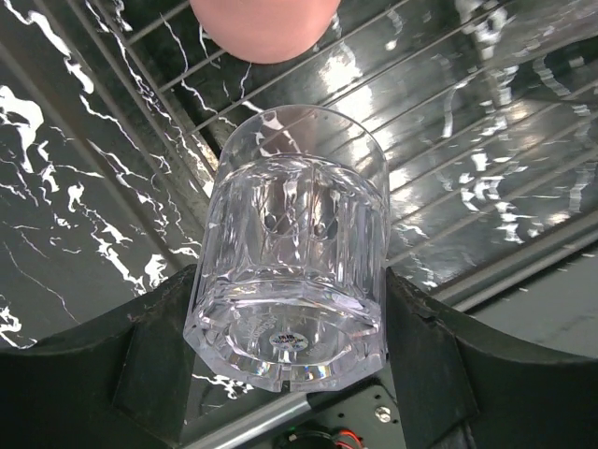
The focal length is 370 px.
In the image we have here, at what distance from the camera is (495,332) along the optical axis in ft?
0.28

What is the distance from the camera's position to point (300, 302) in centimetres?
10.3

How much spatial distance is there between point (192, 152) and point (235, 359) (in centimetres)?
17.9

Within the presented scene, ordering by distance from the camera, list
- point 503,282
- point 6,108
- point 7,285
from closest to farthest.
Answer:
point 6,108, point 7,285, point 503,282

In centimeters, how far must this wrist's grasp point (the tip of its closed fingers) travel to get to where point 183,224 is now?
15.8

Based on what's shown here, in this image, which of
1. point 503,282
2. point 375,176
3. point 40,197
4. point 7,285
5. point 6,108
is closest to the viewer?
point 375,176

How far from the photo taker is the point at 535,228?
1.002ft

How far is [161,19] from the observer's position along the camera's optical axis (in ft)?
0.75

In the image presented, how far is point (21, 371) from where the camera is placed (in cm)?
4.9

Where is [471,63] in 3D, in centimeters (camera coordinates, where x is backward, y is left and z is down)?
(-25.3, -12.0, -11.6)

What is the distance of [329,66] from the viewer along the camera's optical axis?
247 mm

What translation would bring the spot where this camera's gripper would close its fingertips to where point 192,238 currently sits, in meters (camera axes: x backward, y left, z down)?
(-0.134, 0.083, -0.011)

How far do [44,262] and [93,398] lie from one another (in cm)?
26.9

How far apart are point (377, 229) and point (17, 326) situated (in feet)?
1.05

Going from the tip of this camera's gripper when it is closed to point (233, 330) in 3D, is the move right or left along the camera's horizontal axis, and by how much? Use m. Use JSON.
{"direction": "left", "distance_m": 0.019}

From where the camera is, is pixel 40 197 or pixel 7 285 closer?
pixel 40 197

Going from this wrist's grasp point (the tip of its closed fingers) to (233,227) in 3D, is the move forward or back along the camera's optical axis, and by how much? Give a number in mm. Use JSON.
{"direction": "back", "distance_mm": 30}

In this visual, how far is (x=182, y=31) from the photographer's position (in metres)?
0.23

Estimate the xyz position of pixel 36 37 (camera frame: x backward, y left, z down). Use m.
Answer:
(-0.227, 0.166, -0.119)

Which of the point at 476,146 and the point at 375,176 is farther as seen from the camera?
the point at 476,146

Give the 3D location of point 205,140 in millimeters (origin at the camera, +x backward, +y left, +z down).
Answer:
(-258, 68, -62)

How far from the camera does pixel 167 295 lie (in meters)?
0.11

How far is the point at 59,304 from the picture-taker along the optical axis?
295mm

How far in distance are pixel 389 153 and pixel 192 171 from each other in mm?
146

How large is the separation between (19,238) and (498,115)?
0.37m

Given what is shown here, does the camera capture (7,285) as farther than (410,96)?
Yes

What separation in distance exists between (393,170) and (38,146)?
0.25 meters
